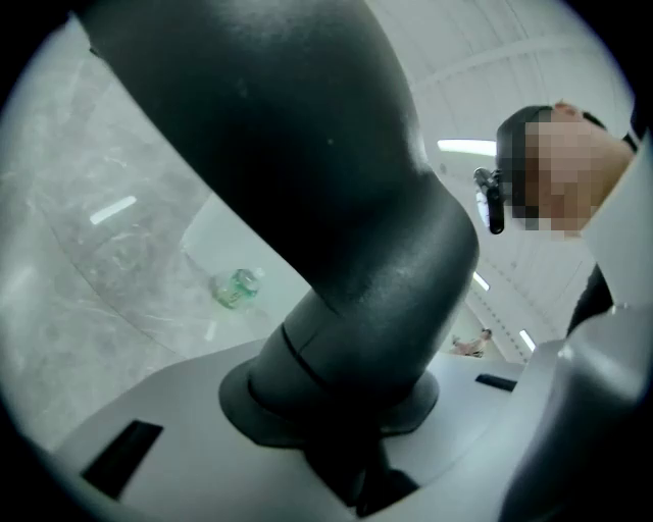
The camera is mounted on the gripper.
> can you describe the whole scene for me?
a big dark, smooth, curved part fills the middle of a round fisheye view, rising from a pale base with black slots. a person with a blurred-out face is on the right under a white ceiling with strip lights. on the left there's a pale, shiny surface with a small clear and green item on it.
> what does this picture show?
it's a fisheye shot of a large dark curved part on a pale base, with a person off to the right and bright ceiling lights behind them.
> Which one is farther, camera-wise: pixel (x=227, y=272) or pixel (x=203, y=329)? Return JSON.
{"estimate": "pixel (x=227, y=272)"}
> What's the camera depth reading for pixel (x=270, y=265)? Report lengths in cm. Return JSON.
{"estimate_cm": 49.7}
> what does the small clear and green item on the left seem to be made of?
clear plastic, by the look of it
